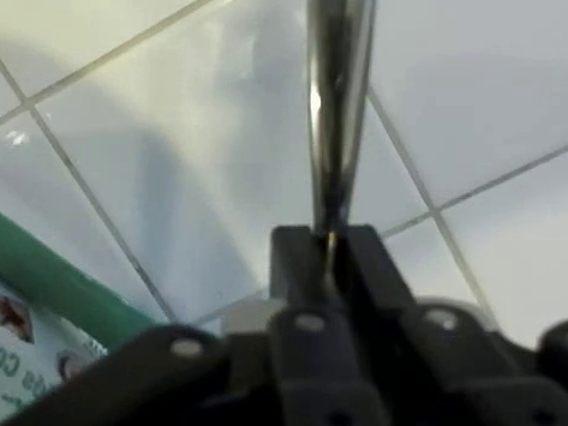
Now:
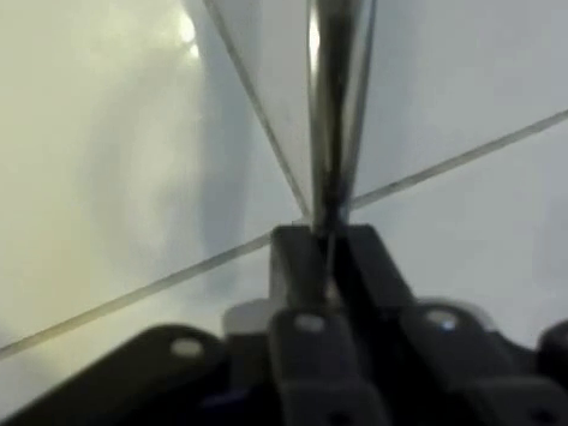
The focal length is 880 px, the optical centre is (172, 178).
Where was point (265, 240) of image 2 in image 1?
out of view
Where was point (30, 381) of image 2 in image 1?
[92, 102]
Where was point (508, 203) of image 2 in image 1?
out of view
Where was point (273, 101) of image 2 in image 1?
out of view
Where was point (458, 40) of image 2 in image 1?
out of view
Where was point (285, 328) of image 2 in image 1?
on the gripper
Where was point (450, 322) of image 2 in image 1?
on the gripper
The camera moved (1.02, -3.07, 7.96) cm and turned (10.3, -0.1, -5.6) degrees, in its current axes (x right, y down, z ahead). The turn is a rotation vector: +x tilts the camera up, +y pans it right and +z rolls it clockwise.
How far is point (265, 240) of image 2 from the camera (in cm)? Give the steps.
Same point in image 1: out of view, so can't triangulate
Depth by eye ≈ 23.6 cm
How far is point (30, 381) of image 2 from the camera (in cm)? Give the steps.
Same point in image 1: (92, 102)
Lens distortion: small
With the camera's turn undone = (92, 102) rotated by (-10.3, 0.1, 5.6) degrees = (94, 253)
Disparity in y = 253 - 381 = -128 px
Pixels from centre = 253 - 178 = 75 px
Depth = (focal length × move down - pixels from centre × move ahead) / disparity = (880 × (-3.07) - 75 × 7.96) / (-128) = (-2701.6 - 597) / (-128) = -3298.6 / (-128) = 25.8 cm
